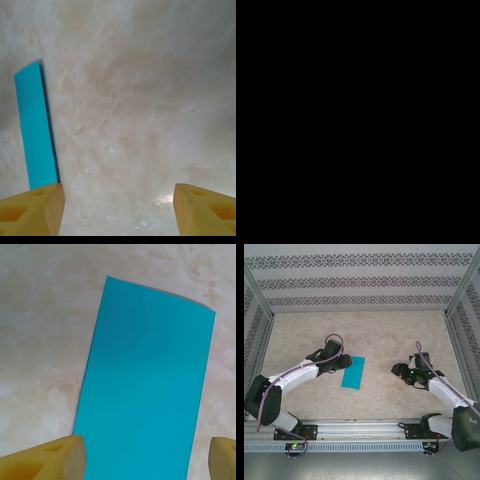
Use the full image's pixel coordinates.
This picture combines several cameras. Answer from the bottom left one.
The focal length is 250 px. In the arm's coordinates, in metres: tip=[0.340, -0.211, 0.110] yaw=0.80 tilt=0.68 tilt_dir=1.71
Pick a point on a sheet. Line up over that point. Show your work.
Sheet: pixel (143, 393)
Spot straight below the gripper: (86, 413)
Gap right in the picture ~ 0.043 m
Gap up in the picture ~ 0.013 m
Picture right, in the arm's axes = (cos(yaw), sin(yaw)) = (cos(0.80), sin(0.80)) = (0.697, 0.717)
Picture up, in the arm's axes = (-sin(yaw), cos(yaw)) = (-0.717, 0.697)
Move = gap right * picture right + gap up * picture up = 0.043 * (0.697, 0.717) + 0.013 * (-0.717, 0.697) = (0.021, 0.040) m
Target = tip + move = (0.340, -0.211) + (0.021, 0.040) = (0.361, -0.171) m
Length of the move = sqrt(0.021**2 + 0.040**2) = 0.045 m
Lined up before the move (within 0.02 m)? 0.045 >= 0.02, so no
